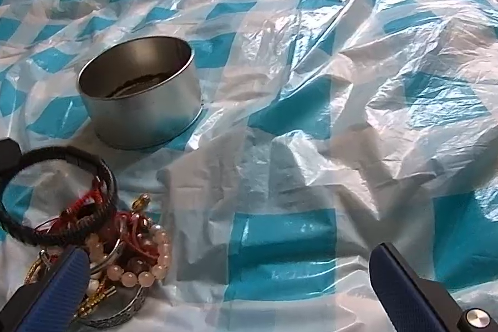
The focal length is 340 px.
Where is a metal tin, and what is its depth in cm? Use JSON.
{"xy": [141, 93], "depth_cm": 22.6}
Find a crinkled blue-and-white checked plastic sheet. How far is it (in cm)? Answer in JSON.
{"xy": [477, 118], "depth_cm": 17.3}
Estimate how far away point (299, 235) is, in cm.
17.2
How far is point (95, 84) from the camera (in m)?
0.277
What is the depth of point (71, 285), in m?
0.094
